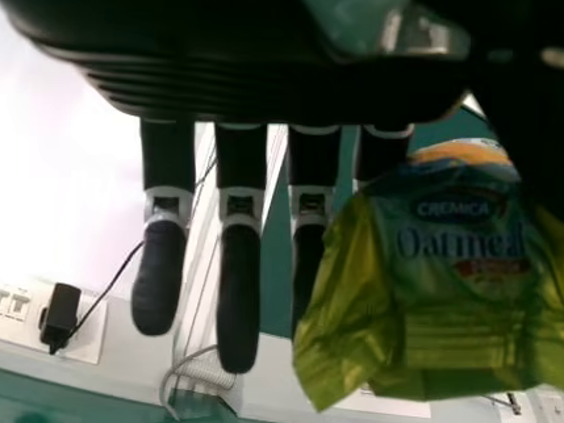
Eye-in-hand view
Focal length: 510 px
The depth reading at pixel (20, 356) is 40.5 cm.
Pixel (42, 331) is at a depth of 40.8 cm.
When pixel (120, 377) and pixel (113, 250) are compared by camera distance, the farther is pixel (113, 250).
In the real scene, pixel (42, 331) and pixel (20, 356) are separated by 3.3 cm, point to point.
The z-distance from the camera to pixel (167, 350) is 49.7 cm.
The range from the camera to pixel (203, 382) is 52.3 cm.
